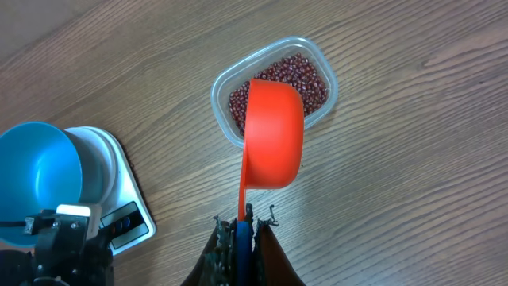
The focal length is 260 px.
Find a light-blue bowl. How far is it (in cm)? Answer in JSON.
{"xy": [51, 175], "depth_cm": 41.3}
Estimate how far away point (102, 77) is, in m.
0.46
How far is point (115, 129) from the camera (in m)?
0.45
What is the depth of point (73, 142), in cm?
34.3
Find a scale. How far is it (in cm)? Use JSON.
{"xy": [125, 213], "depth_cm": 40.5}
